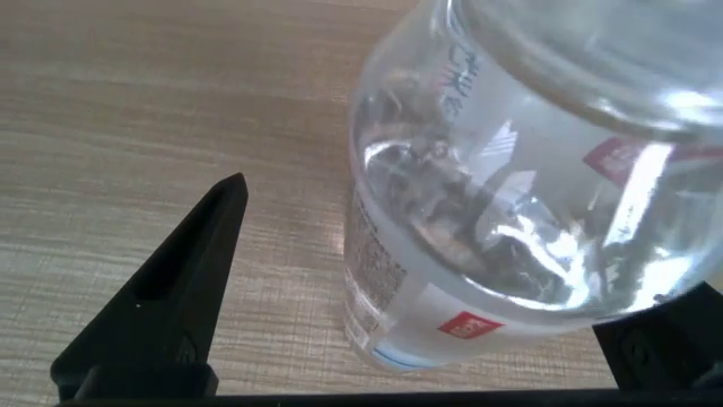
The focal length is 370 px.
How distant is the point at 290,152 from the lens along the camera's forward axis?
23.2 cm

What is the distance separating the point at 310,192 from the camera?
219 mm

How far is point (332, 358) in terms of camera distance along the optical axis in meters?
0.176

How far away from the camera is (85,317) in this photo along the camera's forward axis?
0.179m

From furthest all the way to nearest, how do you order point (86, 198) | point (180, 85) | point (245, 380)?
point (180, 85) → point (86, 198) → point (245, 380)

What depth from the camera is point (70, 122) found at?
0.233 meters

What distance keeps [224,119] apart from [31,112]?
12.3 cm

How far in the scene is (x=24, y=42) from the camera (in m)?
0.262

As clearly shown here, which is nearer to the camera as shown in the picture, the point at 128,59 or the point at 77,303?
the point at 77,303

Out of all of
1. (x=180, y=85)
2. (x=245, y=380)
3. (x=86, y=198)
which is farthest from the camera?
(x=180, y=85)

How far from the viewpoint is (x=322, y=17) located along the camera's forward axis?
0.293 metres

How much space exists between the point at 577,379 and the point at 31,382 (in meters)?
0.256

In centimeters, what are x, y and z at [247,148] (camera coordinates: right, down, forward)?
(-7.1, -3.2, 23.2)

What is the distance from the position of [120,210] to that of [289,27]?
0.590ft

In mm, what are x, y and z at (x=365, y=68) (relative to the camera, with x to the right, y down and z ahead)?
(4, -96, 270)

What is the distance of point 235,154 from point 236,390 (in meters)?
0.133

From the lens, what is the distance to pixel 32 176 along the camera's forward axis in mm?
213

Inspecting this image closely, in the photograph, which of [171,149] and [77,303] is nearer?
[77,303]

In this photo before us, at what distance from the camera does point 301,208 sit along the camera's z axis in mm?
214

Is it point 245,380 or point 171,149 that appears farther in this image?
point 171,149

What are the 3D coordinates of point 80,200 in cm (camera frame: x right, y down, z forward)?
(-16.0, 0.1, 20.8)

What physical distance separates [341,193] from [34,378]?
0.559 feet

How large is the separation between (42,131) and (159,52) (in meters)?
0.092
